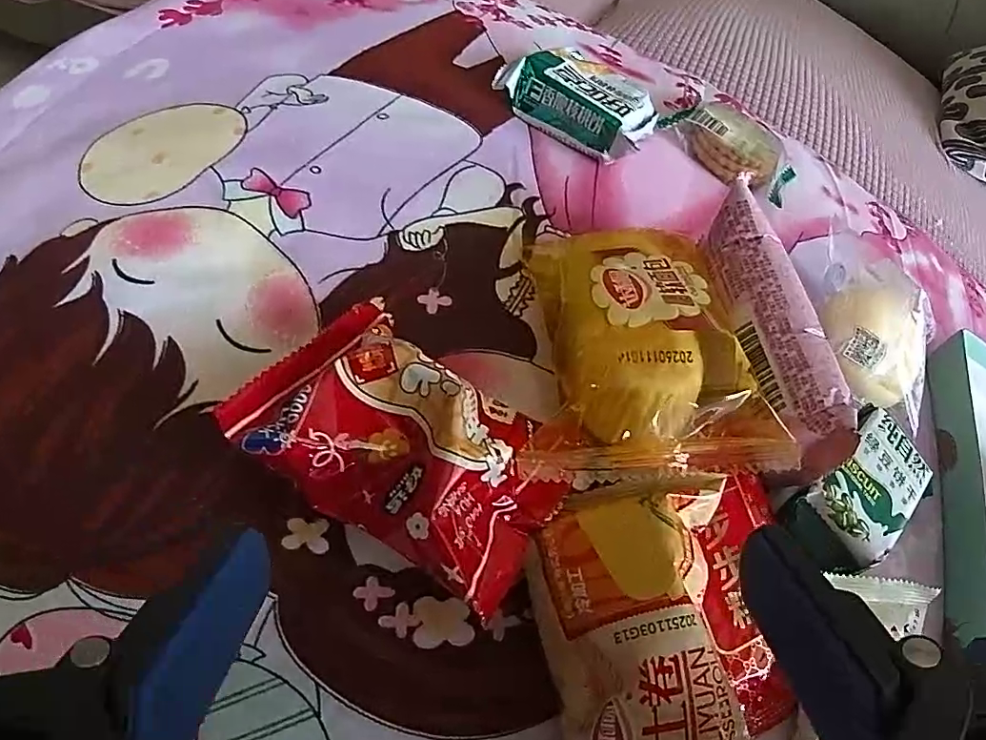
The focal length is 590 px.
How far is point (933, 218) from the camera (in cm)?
37.2
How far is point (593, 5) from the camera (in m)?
0.461
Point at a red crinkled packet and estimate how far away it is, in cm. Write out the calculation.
Position in the image: (384, 439)
Edge pixels: (285, 358), (526, 545)
Size in pixels = √((526 − 285)² + (545 − 358)²) = 305 px
Actual size ≈ 7.5 cm
Depth = focal length × actual size ÷ size in pixels = 590 × 7.5 ÷ 305 = 14.5 cm
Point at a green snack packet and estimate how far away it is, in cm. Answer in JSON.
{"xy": [574, 98], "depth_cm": 23.9}
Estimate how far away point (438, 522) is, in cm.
12.3
